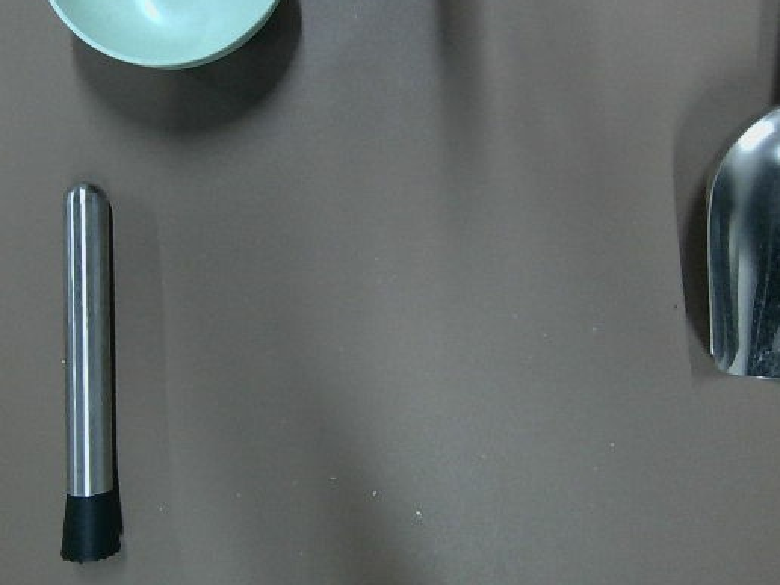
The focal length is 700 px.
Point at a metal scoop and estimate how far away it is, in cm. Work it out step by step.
Pixel: (753, 198)
Edges: (752, 124), (752, 375)
Span in the image = 375 - 124 = 251 px
Real span ≈ 13.2 cm
Distance = focal length × real span / span in the image = 700 × 13.2 / 251 = 36.8 cm
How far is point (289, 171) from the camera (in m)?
0.401
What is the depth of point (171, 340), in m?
0.404
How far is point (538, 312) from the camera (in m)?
0.389
